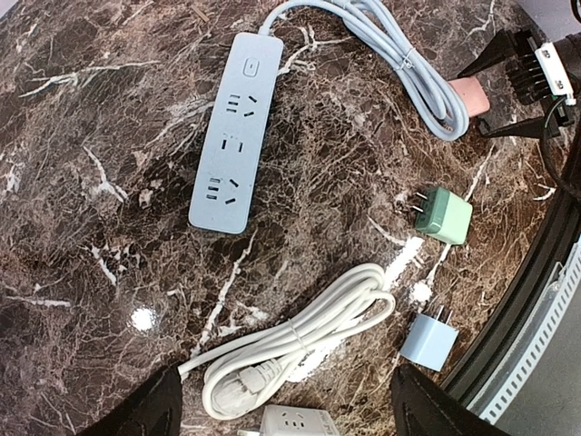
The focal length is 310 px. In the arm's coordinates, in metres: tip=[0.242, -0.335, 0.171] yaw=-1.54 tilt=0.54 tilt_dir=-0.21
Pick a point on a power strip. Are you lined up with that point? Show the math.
Power strip: at (232, 143)
Where the gripper would land: (262, 305)
Offset right in the picture ≈ -0.022 m
Offset up in the picture ≈ 0.127 m
Picture right, in the arm's axes = (cos(yaw), sin(yaw)) = (cos(-1.54), sin(-1.54)) = (0.031, -1.000)
Picture up, in the arm's axes = (-sin(yaw), cos(yaw)) = (1.000, 0.031)
Move = offset right × picture right + offset up × picture up = -0.022 × (0.031, -1.000) + 0.127 × (1.000, 0.031) = (0.126, 0.026) m
Target = tip + move = (0.242, -0.335) + (0.126, 0.026) = (0.368, -0.309) m
Length of the move = √(0.126² + 0.026²) = 0.129 m
Lined up (within 0.02 m)? 0.129 ≥ 0.02, so no
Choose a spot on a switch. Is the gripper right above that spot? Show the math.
Switch: at (251, 67)
Where the gripper would land: (262, 305)
Offset right in the picture ≈ -0.010 m
Offset up in the picture ≈ 0.192 m
Picture right, in the arm's axes = (cos(yaw), sin(yaw)) = (cos(-1.54), sin(-1.54)) = (0.031, -1.000)
Picture up, in the arm's axes = (-sin(yaw), cos(yaw)) = (1.000, 0.031)
Move = offset right × picture right + offset up × picture up = -0.010 × (0.031, -1.000) + 0.192 × (1.000, 0.031) = (0.192, 0.016) m
Target = tip + move = (0.242, -0.335) + (0.192, 0.016) = (0.434, -0.319) m
Length of the move = √(0.192² + 0.016²) = 0.193 m
Lined up (within 0.02 m)? 0.193 ≥ 0.02, so no
